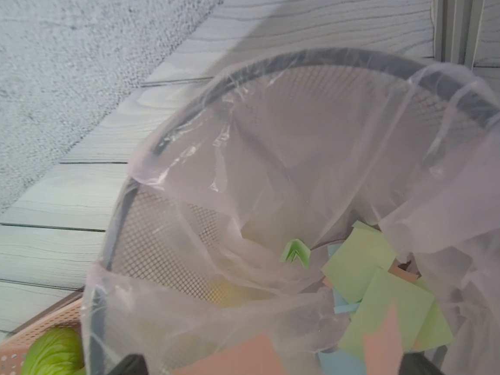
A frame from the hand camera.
fingertips to the green sticky note near [364, 254], forward component along the tool axis only (mm)? Just the number.
168
The green sticky note near [364, 254] - right of the hand or not? Write 1 for yes and 0 for no.
1
